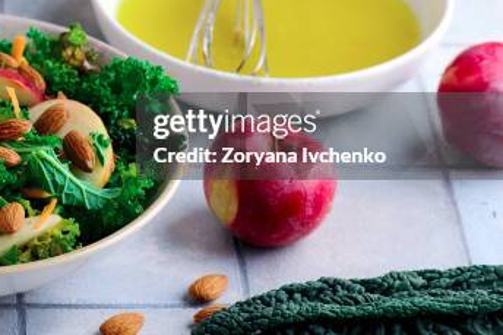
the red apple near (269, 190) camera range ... 116.3 centimeters
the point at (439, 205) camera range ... 122.9 centimeters
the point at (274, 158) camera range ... 116.6 centimeters
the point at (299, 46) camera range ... 132.1 centimeters
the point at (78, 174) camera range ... 113.2 centimeters
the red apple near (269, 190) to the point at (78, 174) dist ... 10.5 centimeters
